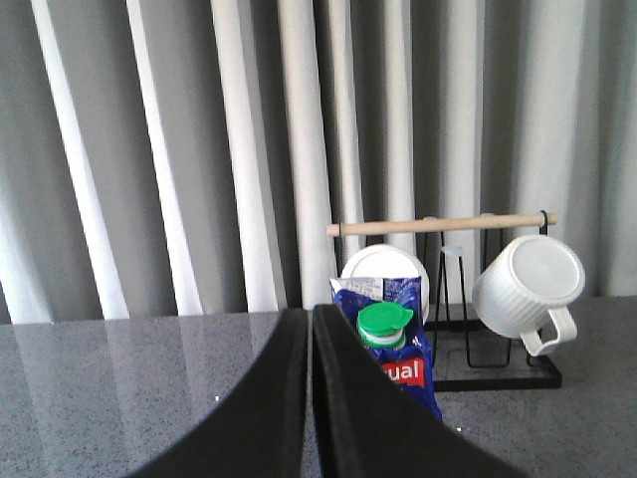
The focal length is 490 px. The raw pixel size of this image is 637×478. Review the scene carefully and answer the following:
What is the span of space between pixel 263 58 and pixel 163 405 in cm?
44.4

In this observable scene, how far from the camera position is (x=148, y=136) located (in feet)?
2.317

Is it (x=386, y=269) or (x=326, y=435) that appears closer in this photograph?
(x=326, y=435)

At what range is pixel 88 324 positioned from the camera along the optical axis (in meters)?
0.746

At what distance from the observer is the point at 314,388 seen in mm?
101

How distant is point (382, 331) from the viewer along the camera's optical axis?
0.294 meters

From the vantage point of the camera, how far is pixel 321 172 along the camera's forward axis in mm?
641

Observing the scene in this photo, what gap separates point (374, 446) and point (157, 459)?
0.089ft

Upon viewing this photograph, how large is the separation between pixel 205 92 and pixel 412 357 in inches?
19.70

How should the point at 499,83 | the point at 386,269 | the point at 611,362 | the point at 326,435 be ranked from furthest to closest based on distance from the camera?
the point at 499,83, the point at 611,362, the point at 386,269, the point at 326,435

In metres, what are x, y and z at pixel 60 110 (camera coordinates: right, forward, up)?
(-0.343, 0.652, 0.142)

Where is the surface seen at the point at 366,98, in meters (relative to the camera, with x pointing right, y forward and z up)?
(0.062, 0.633, 0.154)

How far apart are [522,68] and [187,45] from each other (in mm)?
433

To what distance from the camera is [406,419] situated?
0.069 m

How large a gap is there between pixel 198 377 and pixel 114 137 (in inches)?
13.55

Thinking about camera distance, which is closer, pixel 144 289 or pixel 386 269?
pixel 386 269

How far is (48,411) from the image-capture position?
0.555 m

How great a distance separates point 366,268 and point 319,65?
277 millimetres

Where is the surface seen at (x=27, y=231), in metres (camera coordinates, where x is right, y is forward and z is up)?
(-0.430, 0.725, -0.021)

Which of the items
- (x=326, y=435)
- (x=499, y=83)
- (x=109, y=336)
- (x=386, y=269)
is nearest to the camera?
(x=326, y=435)

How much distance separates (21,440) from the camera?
0.512 m

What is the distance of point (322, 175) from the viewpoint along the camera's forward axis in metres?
0.643
